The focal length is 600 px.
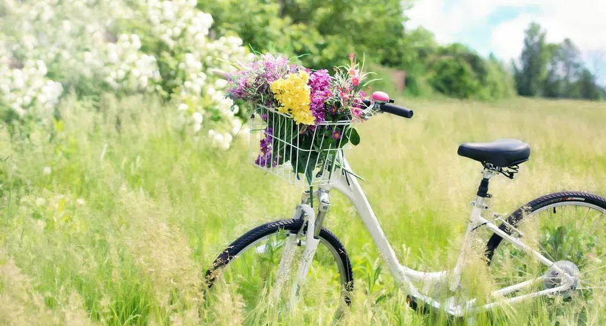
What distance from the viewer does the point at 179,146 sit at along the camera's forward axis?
17.9ft

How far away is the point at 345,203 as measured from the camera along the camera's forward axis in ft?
14.2

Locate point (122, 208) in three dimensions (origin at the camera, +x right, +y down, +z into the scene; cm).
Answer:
(-104, 26, 345)

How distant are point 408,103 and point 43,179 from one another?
10162 millimetres

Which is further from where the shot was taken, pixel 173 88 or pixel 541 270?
pixel 173 88

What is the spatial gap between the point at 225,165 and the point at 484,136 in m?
4.34

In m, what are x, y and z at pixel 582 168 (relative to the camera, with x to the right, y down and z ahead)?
(2.69, 0.05, 5.79)

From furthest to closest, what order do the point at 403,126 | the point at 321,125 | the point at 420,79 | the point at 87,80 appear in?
the point at 420,79 → the point at 403,126 → the point at 87,80 → the point at 321,125

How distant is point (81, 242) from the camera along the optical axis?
316cm

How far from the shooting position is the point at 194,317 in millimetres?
2252

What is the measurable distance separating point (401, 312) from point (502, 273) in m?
0.52

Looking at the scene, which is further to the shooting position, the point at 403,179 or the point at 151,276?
the point at 403,179

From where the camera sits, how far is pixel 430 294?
2934 millimetres

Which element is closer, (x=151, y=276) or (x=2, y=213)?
(x=151, y=276)

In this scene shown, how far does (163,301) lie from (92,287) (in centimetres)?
59

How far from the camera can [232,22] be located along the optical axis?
9.52 m

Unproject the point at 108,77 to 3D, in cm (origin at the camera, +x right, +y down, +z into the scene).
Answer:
(-209, -91, 644)

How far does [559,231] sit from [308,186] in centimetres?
149

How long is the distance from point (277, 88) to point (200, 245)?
1.31 meters

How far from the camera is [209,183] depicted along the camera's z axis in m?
4.41

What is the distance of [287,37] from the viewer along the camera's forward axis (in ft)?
33.3

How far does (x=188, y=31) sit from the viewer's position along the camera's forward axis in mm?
6676

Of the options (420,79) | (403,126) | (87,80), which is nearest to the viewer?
(87,80)
